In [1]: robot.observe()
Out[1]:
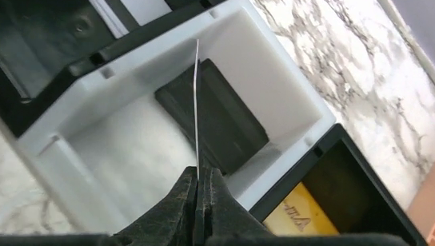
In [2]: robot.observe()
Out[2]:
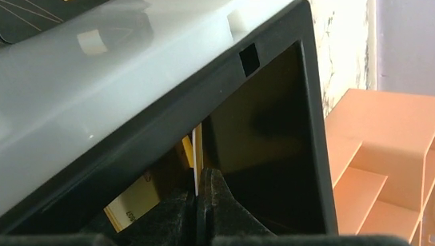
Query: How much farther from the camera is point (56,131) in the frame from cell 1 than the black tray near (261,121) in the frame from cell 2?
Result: 7.3cm
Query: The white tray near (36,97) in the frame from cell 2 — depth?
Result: ~6.5cm
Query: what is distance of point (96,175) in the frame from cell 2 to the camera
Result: ~6.1cm
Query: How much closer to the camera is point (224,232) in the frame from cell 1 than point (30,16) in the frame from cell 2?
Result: 3.1cm
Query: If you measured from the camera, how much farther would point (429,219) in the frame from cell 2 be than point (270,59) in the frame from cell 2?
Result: ~28.1cm
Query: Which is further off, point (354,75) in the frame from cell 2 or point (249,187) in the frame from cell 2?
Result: point (354,75) in the frame from cell 2
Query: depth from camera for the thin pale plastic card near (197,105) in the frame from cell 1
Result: ~29.6cm
